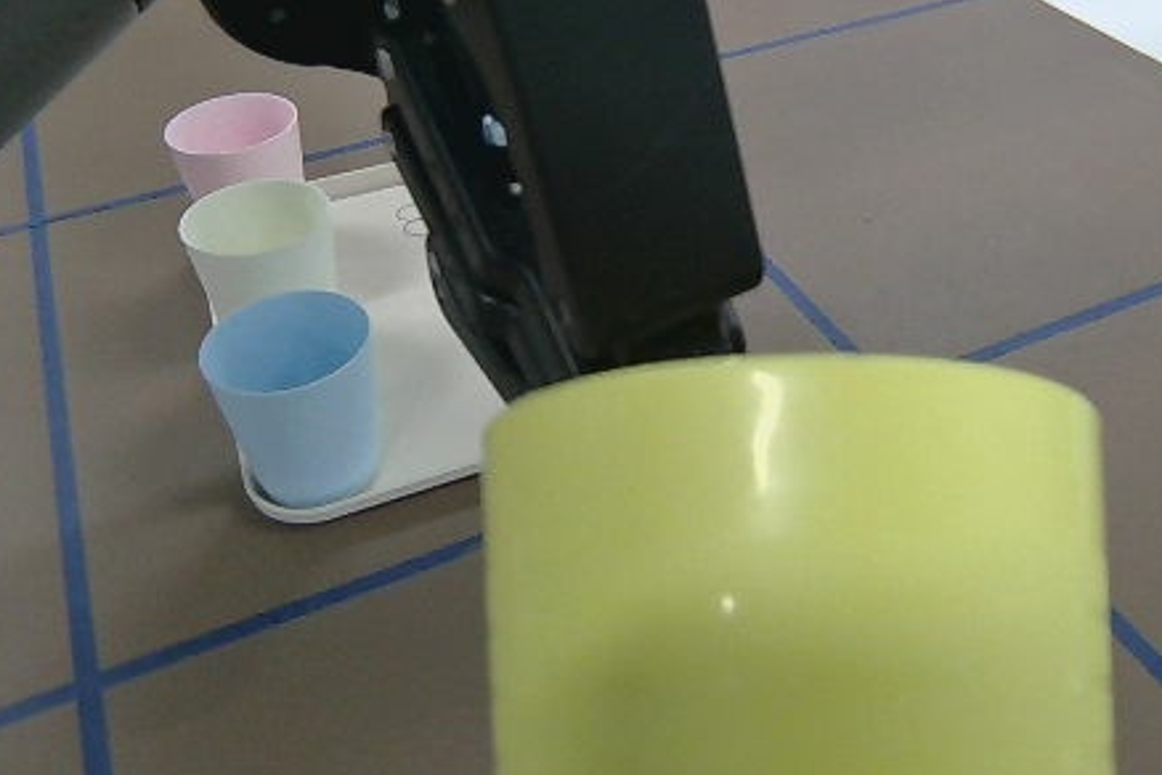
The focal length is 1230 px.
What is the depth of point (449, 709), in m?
0.499
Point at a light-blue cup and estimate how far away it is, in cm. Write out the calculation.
Pixel: (290, 364)
Edges: (269, 297), (337, 501)
Apparent size = √((337 - 269)² + (501 - 297)²) = 215 px
True size ≈ 10.4 cm
Distance from the camera = focal length · true size / apparent size = 1230 · 10.4 / 215 = 59.5 cm
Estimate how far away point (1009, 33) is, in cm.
100.9
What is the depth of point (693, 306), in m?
0.194
